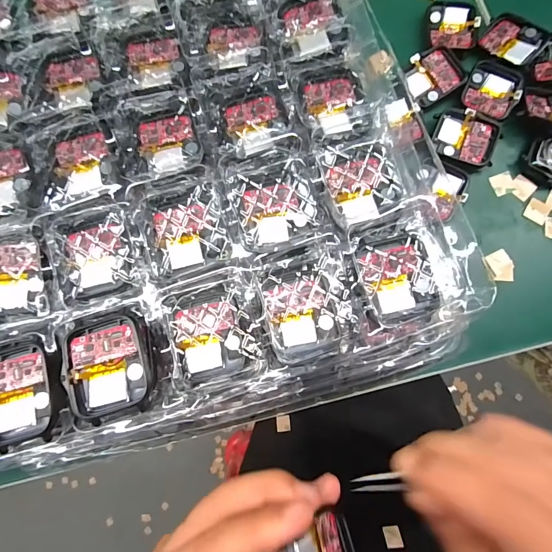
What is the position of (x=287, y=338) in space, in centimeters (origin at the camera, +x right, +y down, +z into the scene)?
(0.6, 3.3, 18.4)

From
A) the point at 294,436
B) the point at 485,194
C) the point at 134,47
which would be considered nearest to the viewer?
the point at 134,47

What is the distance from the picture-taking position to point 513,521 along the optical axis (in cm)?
15.0

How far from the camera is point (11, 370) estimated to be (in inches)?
6.74

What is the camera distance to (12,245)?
189 millimetres

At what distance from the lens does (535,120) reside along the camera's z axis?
24.8 cm

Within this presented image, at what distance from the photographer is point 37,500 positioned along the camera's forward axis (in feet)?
2.99

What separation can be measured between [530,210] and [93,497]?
1.11 metres

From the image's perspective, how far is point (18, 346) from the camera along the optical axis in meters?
0.17

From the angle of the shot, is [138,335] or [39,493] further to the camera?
[39,493]

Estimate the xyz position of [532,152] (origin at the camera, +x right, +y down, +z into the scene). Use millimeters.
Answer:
(183, -89, 249)

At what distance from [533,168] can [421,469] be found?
0.716 ft

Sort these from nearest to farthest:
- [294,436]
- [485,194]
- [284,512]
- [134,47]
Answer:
[284,512] < [134,47] < [485,194] < [294,436]

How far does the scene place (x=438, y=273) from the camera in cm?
18.1

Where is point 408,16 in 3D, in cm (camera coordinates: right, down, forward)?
(10.6, -20.9, 27.6)

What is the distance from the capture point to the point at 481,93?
0.26 metres

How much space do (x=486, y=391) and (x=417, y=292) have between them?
0.96 metres

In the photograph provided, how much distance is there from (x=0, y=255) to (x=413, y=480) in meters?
0.24

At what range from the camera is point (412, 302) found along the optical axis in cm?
18.2

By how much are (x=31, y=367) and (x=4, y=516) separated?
1.09 m

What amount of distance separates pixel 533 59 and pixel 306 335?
271 millimetres

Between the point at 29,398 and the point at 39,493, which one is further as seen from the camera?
the point at 39,493

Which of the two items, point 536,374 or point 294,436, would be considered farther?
point 536,374
